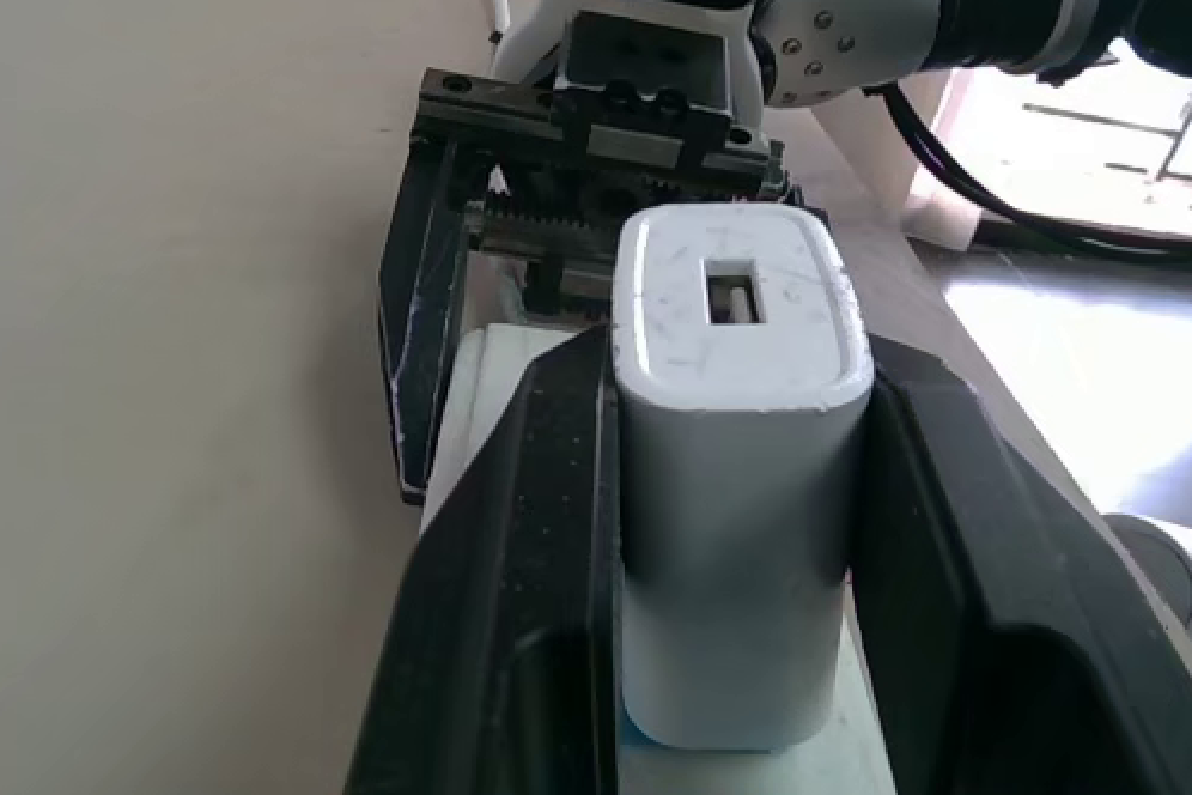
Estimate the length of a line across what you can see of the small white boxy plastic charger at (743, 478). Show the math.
True size ≈ 5.8 cm
Edge pixels: (743, 204), (743, 750)
Apparent size = 750 − 204 = 546 px
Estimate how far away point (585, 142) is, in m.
0.190
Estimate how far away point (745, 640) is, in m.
0.091
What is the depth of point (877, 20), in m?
0.275
